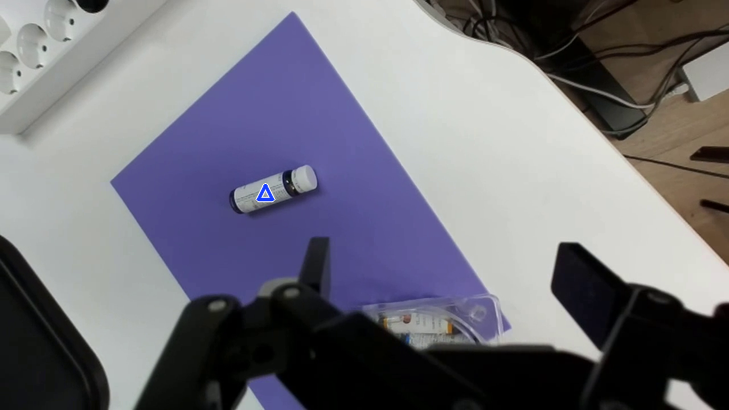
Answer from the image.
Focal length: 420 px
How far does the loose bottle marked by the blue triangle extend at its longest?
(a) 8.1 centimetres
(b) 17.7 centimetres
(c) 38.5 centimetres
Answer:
(a) 8.1 centimetres
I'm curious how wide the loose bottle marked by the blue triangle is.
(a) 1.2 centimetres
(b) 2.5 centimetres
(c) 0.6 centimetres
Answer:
(b) 2.5 centimetres
